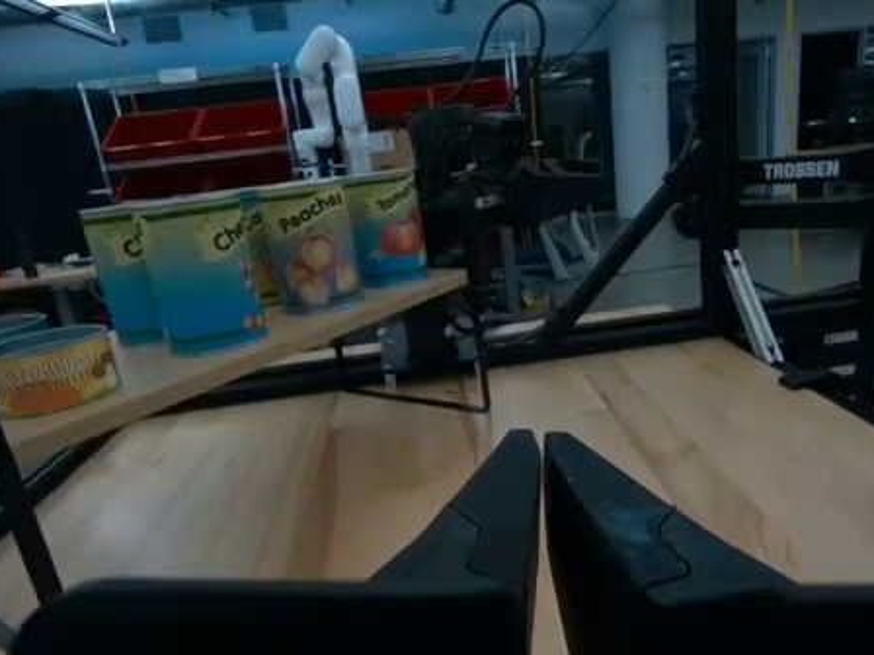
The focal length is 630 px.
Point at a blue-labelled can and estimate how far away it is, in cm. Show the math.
Position in the image: (198, 242)
Endpoints: (150, 283), (251, 261)
Span in the image = √((251 − 150)² + (283 − 261)²) = 103 px
Physical span ≈ 6.4 cm
Depth = focal length × physical span ÷ span in the image = 630 × 6.4 ÷ 103 = 39.1 cm
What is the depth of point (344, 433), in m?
0.63
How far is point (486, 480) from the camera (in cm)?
8.4
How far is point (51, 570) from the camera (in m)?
0.31
